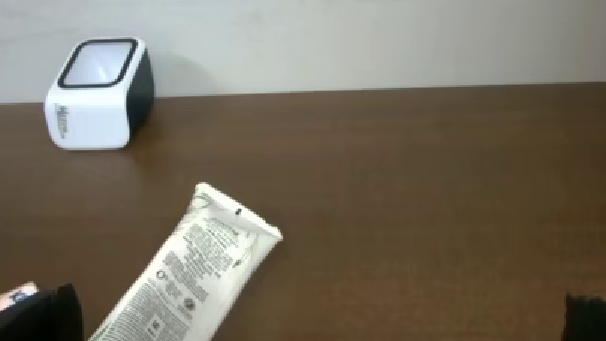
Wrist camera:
Between the surface at [276, 260] and the surface at [445, 38], the more distant from the lens is the surface at [445, 38].
Measured from the camera, the surface at [294, 12] is 57.9cm away.
The surface at [101, 141] appears at a camera distance of 52.1cm.
Measured from the camera, the surface at [457, 163] is 46.2cm away.
Taking depth into account, the surface at [294, 12] and the surface at [542, 100] are 31.5cm apart.
Of the surface at [542, 100] and the surface at [177, 186], nearest the camera position is the surface at [177, 186].
